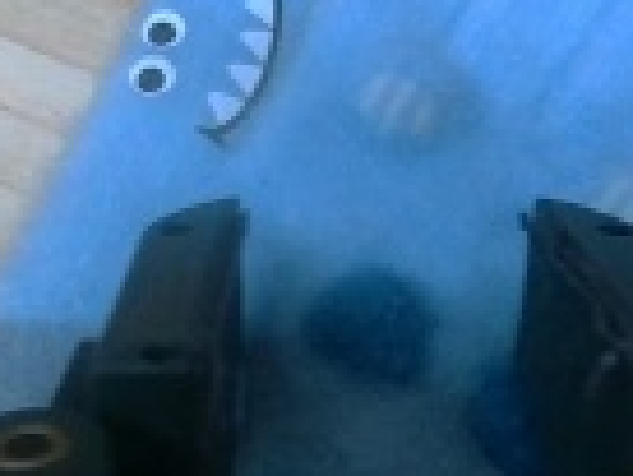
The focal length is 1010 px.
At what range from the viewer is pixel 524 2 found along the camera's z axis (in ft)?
0.414

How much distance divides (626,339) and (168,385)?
3.3 cm

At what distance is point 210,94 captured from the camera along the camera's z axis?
12.0 cm

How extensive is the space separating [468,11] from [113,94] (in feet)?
0.148

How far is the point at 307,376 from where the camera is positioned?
0.326 ft

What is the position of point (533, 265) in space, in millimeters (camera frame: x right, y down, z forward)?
(20, 3, 95)

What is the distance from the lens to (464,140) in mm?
115

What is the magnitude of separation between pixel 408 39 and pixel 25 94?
0.050 m

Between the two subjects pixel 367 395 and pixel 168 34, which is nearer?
pixel 367 395

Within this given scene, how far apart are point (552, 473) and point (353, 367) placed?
0.023 m

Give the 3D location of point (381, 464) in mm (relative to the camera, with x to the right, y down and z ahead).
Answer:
(6, 22, 97)

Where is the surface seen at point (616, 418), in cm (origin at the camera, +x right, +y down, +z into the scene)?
(2.2, 1.3, 7.3)

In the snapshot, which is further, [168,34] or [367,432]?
[168,34]

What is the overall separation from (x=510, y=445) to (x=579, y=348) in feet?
0.066

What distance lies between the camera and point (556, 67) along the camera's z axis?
0.396 ft

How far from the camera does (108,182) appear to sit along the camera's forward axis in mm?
114

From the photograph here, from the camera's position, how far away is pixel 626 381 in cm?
7.2

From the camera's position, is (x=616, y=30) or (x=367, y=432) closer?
(x=367, y=432)

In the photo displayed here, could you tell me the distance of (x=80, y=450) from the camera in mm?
67

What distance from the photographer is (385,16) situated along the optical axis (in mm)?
124
